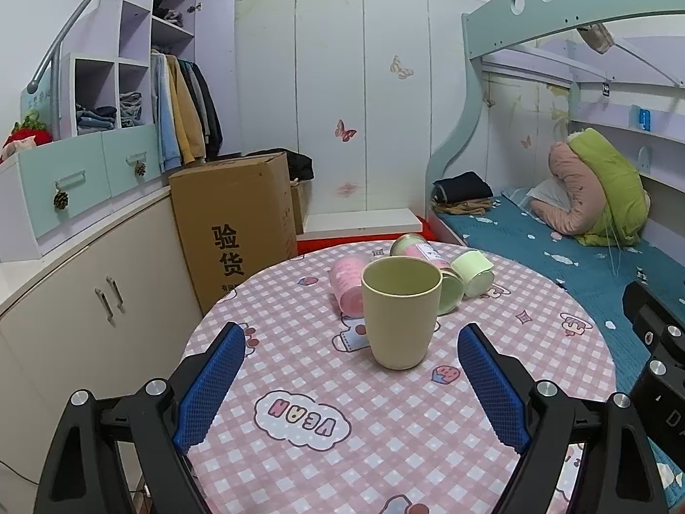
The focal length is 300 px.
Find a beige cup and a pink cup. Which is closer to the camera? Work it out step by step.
Beige cup: pixel (401, 312), depth ≈ 25.8 cm
Pink cup: pixel (346, 285), depth ≈ 37.7 cm
Comparison: 25.8 < 37.7
Closer: beige cup
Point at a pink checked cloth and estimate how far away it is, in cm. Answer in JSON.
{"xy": [400, 444], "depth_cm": 21.7}
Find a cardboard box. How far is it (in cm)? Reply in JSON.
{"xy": [237, 229], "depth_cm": 110.0}
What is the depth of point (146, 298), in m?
0.853
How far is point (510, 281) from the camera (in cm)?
44.3
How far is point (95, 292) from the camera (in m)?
0.595
